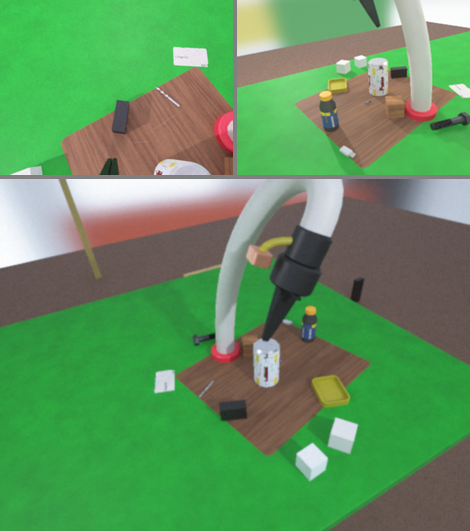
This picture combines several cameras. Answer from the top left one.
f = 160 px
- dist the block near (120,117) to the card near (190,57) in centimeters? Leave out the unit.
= 24.5
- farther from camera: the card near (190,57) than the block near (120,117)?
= yep
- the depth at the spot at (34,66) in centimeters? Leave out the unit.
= 43.6
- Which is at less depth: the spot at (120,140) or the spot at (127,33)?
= spot at (120,140)
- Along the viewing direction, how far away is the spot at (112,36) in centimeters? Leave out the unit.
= 45.7
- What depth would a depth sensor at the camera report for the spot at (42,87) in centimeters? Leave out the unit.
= 41.3
